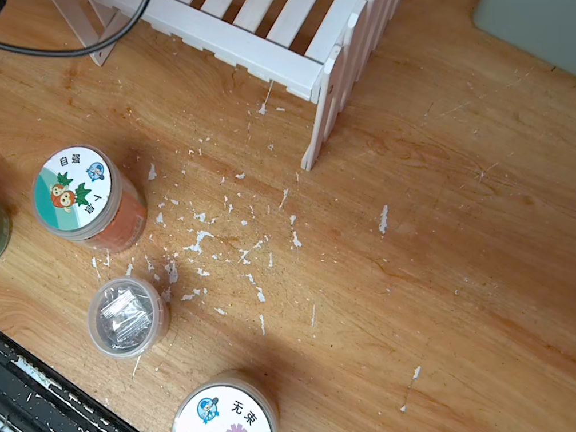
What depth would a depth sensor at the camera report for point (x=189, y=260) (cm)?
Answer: 40.0
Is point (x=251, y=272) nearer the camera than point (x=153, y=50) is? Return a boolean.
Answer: True
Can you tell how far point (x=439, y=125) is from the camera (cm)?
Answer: 44.3
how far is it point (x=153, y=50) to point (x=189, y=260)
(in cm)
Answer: 25.1
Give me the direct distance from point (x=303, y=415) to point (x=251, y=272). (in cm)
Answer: 13.9
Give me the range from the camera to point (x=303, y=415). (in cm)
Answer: 36.2
